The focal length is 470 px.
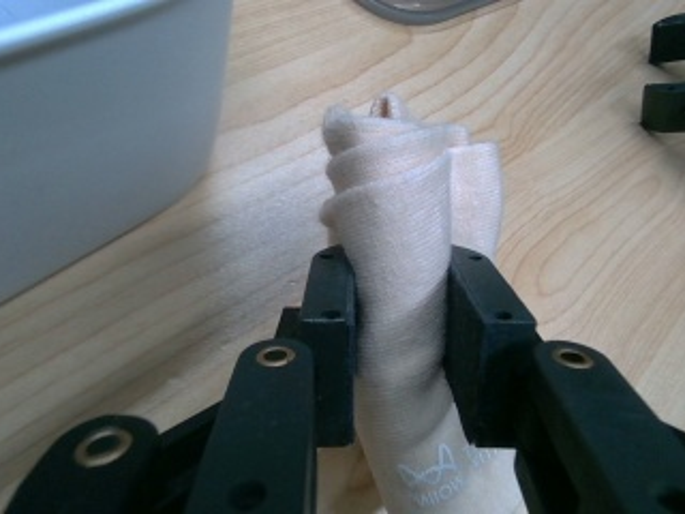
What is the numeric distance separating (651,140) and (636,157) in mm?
19

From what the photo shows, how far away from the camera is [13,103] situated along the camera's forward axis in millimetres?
71

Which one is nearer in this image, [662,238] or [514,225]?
[514,225]

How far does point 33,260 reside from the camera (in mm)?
112

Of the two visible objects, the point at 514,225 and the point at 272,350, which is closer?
the point at 272,350

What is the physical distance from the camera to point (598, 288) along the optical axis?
17.8 centimetres

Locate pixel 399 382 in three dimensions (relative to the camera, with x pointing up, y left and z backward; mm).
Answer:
(-24, -11, -88)

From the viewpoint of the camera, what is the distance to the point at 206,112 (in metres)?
0.118

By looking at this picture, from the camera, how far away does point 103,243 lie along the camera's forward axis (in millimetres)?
130

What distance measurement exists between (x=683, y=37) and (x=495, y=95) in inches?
4.95

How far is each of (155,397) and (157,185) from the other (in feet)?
0.183

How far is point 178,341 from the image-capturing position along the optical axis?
128mm

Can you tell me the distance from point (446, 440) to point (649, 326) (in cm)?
13.0

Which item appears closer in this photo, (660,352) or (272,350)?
(272,350)

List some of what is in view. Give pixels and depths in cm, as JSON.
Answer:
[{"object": "rolled cream cloth", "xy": [412, 215], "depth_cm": 8.4}]

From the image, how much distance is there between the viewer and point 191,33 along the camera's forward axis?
0.088 meters

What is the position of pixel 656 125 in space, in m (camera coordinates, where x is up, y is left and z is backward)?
(0.064, -0.151, -0.220)

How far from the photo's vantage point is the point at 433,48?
8.36 inches
